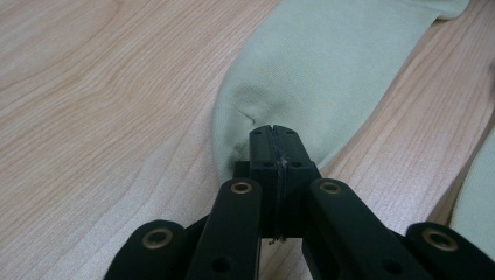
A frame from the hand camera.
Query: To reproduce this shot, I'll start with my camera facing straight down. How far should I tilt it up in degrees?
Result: Around 24 degrees
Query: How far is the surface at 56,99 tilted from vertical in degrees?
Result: Around 90 degrees
